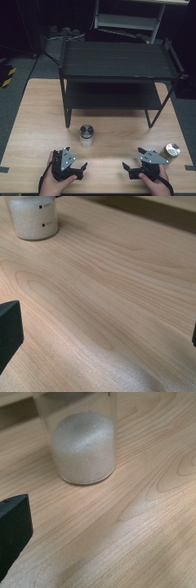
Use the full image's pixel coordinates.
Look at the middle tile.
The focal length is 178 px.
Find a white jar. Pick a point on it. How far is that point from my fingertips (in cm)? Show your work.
Where the fingertips would meet: pixel (105, 304), depth ~ 11.2 cm
White jar: pixel (33, 216), depth ~ 29.8 cm
Ahead = object depth - fingertip depth = 29.8 - 11.2 = 18.6 cm
Right of the fingertips ~ -10.7 cm
Down from the fingertips ~ -13.6 cm
Total distance = sqrt(ahead**2 + right**2 + down**2) = sqrt(18.6**2 + (-10.7)**2 + (-13.6)**2) = 25.4 cm
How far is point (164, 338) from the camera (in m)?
0.185
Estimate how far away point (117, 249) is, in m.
0.302
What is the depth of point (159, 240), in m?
0.324
